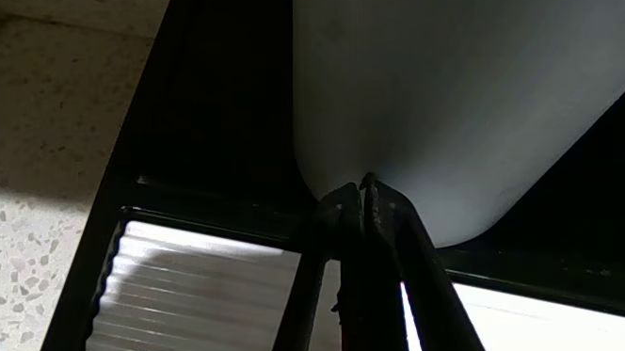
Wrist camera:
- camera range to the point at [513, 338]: 148mm
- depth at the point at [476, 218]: 146mm
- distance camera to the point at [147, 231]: 153mm
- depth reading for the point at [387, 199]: 124mm
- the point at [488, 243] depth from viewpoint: 157mm
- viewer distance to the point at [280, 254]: 152mm
